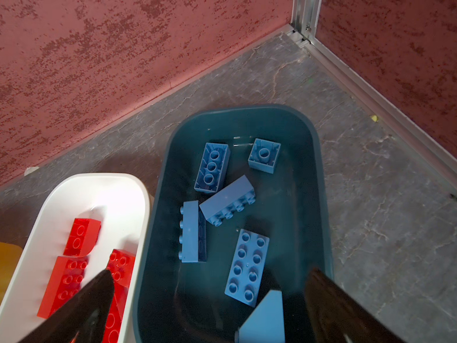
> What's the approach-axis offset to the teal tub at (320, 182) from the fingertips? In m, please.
0.087
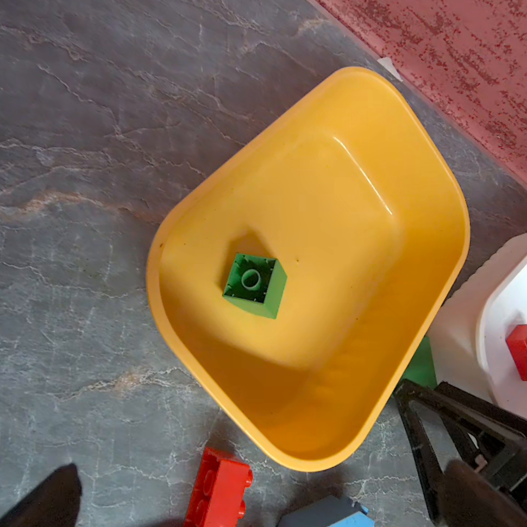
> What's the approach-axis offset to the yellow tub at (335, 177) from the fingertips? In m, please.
0.258
